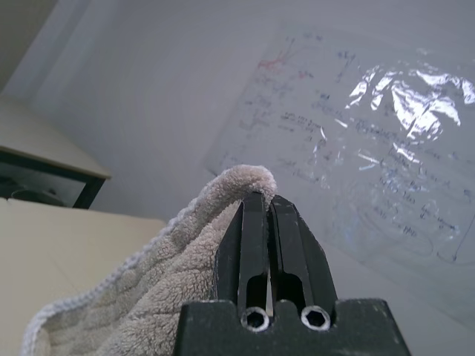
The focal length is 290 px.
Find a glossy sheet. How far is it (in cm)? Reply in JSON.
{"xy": [360, 124], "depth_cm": 124.6}
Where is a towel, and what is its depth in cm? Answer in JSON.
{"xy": [171, 277], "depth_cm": 12.6}
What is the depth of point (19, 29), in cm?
185.7
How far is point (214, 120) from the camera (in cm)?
153.6
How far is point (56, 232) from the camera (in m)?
0.702
